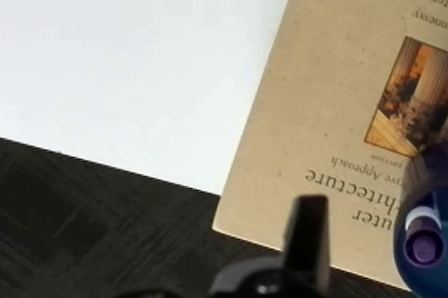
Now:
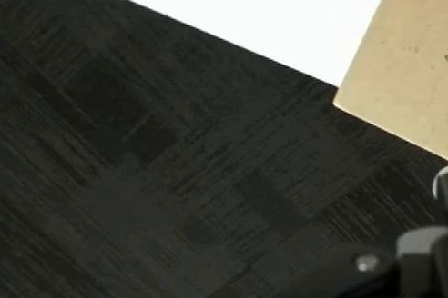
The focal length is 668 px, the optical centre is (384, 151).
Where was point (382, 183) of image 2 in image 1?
hidden
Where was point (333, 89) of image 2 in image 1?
hidden
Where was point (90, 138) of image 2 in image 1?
[19, 240]
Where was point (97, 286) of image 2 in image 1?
out of view
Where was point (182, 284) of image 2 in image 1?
out of view
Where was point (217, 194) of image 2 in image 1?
[154, 280]
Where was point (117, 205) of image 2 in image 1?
out of view
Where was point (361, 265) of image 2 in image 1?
on the gripper
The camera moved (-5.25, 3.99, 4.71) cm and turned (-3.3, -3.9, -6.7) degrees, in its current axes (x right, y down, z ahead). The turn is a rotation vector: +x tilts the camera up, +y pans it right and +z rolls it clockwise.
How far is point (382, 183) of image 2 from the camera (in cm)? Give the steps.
Match in image 1: hidden, so can't triangulate
Depth ~ 118.5 cm
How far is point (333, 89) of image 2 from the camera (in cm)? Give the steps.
Match in image 1: hidden, so can't triangulate
Depth ~ 112.1 cm
